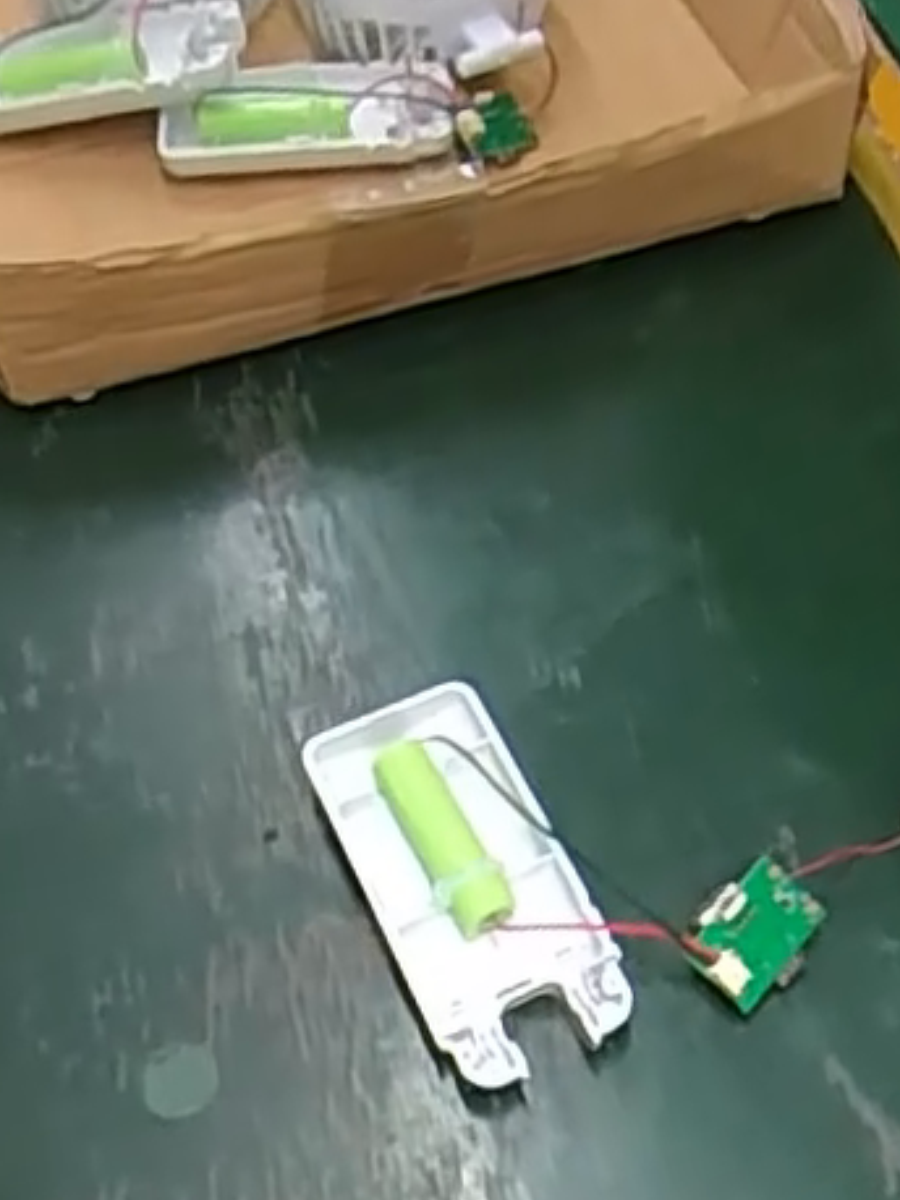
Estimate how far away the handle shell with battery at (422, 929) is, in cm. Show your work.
Endpoints: (343, 722), (523, 1081)
True size: about 9.3 cm
Apparent size = sqrt((523 - 343)^2 + (1081 - 722)^2) = 402 px
Focal length: about 1490 px
Depth = focal length * true size / apparent size = 1490 * 9.3 / 402 = 34.5 cm
